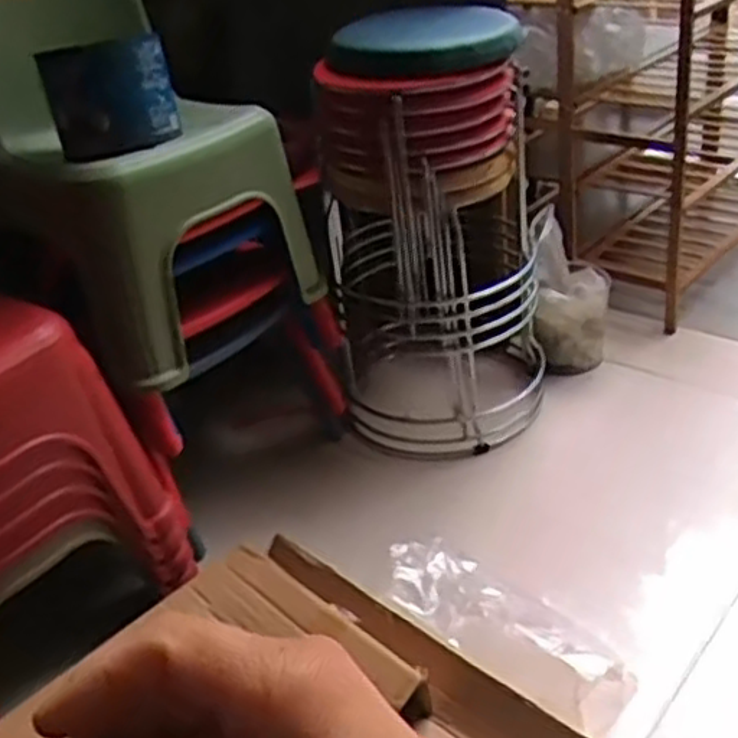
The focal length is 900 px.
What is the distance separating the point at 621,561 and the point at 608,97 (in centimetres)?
93.2

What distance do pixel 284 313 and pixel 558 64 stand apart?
743mm

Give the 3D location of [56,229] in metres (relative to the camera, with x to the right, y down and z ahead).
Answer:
(-0.410, -0.183, 1.189)

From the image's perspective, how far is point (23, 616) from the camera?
1171 millimetres

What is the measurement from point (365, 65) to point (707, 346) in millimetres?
904

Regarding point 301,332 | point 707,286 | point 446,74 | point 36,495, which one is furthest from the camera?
point 707,286

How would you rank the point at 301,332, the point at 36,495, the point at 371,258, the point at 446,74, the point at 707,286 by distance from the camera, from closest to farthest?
the point at 36,495, the point at 446,74, the point at 301,332, the point at 371,258, the point at 707,286

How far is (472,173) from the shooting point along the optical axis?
1.344m

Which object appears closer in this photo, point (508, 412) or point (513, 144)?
point (513, 144)

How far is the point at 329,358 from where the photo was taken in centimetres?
153.9

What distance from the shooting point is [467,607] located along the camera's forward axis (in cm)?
117.4

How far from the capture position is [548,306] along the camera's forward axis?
1.625 m

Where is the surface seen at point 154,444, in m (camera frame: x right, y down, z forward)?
(-0.296, 0.105, 1.258)

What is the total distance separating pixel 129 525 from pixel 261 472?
1.685ft

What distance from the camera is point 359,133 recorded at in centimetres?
128.9

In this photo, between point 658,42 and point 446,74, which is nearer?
point 446,74

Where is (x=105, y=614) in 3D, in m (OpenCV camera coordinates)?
(-0.355, 0.331, 1.232)

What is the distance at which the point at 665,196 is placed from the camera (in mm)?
1889

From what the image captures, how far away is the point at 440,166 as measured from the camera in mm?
1289

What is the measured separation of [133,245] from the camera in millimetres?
1130

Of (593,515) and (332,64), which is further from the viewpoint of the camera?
(593,515)

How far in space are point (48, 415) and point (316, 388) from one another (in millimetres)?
601

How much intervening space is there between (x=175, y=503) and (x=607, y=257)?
3.635ft
